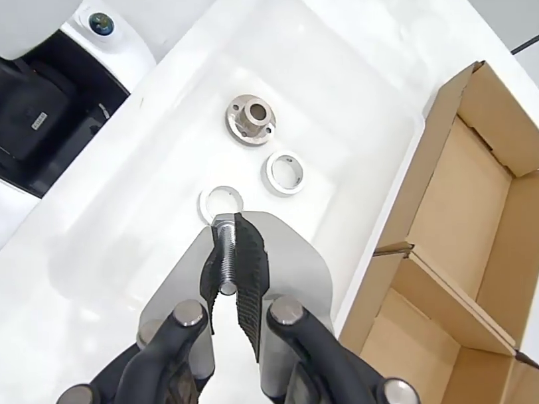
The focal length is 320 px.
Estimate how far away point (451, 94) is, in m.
0.416
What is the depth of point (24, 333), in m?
0.248
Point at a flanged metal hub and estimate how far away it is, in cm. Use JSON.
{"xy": [248, 121], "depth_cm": 31.8}
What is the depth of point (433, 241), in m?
0.417
